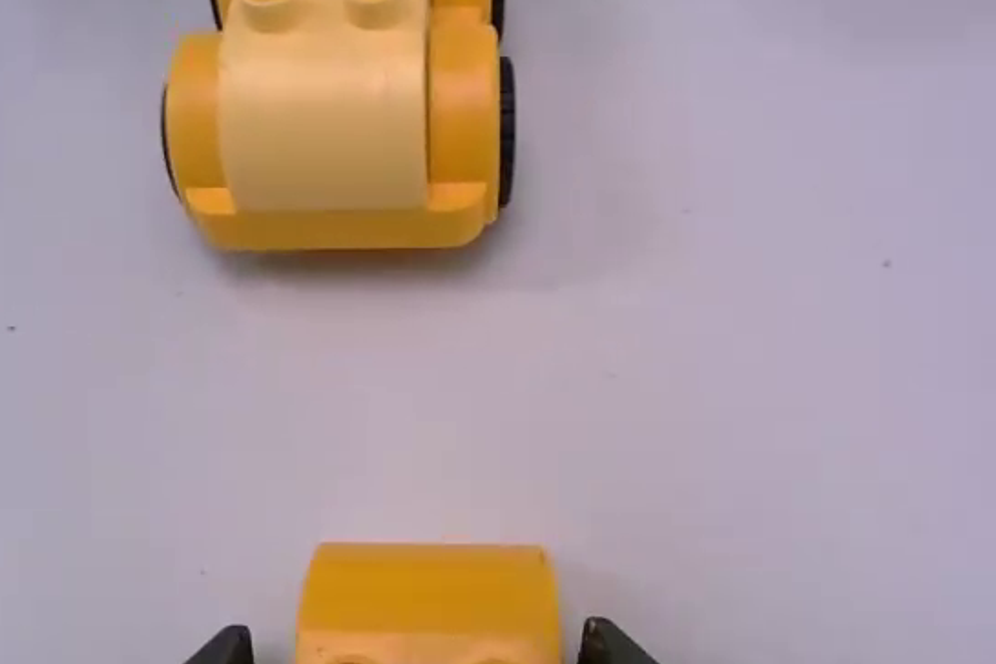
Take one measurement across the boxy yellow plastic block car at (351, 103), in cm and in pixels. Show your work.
Physical size ≈ 5.9 cm
Edges: (163, 103), (513, 103)
Apparent size = 513 - 163 = 350 px
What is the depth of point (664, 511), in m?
0.111
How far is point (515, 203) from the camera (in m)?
0.143
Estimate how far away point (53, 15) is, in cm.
18.1
